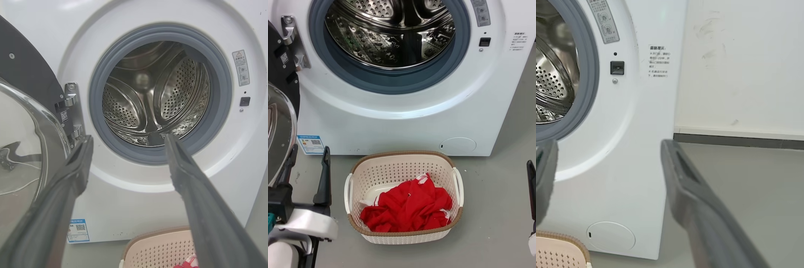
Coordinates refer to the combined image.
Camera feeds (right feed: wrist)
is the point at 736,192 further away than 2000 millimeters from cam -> No
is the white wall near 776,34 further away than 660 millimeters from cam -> Yes
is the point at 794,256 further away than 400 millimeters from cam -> Yes
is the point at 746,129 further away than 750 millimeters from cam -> Yes
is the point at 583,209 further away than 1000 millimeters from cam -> No
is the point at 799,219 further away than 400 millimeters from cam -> Yes
